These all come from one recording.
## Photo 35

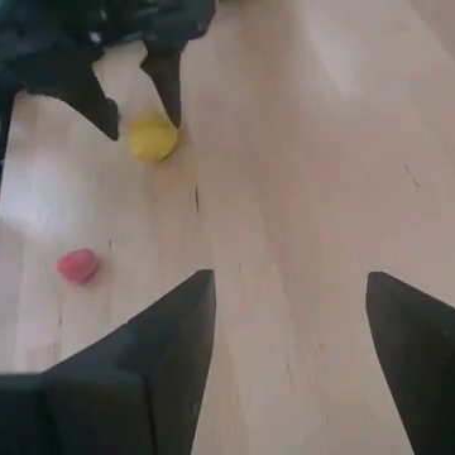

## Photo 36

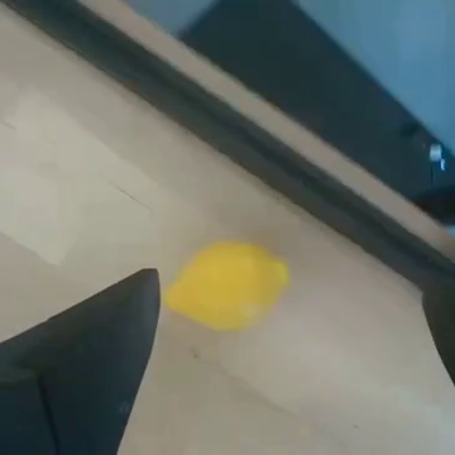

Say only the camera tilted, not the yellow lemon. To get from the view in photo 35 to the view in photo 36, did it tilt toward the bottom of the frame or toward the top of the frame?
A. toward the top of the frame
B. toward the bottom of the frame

A

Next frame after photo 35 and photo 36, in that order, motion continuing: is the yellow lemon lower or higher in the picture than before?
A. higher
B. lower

B

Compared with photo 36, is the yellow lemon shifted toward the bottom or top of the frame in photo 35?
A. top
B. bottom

A

